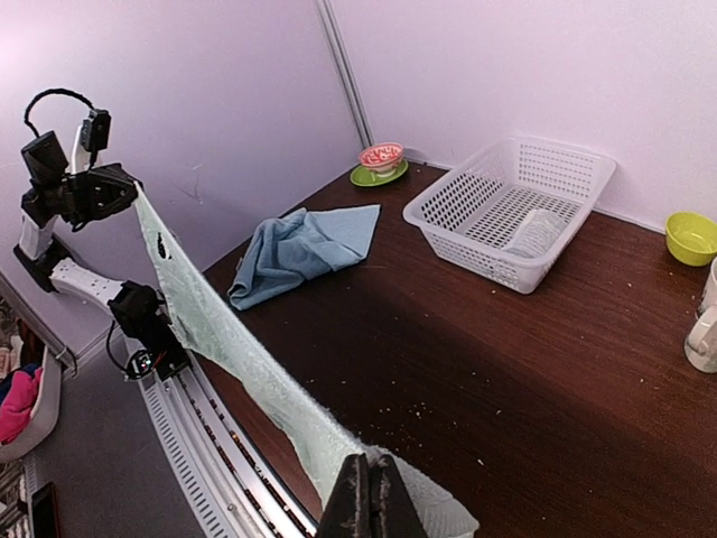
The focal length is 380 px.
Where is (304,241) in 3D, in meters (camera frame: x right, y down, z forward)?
(-0.117, -0.049, 0.735)

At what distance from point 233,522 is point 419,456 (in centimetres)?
25.3

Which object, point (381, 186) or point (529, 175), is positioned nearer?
point (529, 175)

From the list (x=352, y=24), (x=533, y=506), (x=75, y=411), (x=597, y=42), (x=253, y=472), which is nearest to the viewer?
(x=533, y=506)

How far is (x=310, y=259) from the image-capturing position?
715 millimetres

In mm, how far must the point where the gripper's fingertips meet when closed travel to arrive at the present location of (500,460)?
364

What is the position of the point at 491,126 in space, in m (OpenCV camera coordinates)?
(0.279, -0.308, 0.763)

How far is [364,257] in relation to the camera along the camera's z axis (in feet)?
2.37

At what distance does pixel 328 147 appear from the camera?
104.6 cm

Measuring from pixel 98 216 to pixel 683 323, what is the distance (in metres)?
0.82

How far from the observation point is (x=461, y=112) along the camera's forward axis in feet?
2.63

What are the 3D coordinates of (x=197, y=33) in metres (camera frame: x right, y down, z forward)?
(-0.375, -0.527, 0.688)

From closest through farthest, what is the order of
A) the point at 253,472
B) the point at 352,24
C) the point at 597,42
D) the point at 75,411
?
the point at 253,472
the point at 597,42
the point at 75,411
the point at 352,24

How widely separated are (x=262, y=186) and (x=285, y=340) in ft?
1.59

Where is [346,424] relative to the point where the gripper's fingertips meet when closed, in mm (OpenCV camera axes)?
(-24, 152, 378)

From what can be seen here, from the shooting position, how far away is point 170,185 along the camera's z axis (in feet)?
2.57

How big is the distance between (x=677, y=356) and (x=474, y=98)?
0.64m

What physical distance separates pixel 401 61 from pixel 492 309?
2.090 feet

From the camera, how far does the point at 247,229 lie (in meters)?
0.96

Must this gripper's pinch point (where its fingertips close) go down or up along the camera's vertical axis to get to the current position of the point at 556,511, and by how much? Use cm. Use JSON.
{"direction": "down", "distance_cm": 20.5}

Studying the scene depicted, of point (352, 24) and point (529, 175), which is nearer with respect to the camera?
point (529, 175)

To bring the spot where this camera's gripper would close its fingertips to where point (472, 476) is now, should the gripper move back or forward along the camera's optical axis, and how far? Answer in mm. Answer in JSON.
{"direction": "forward", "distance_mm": 280}

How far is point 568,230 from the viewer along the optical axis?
47.4cm

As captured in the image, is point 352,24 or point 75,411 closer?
point 75,411

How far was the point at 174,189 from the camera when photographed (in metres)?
0.79

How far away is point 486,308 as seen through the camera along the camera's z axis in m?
0.55

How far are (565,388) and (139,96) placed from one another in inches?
36.73
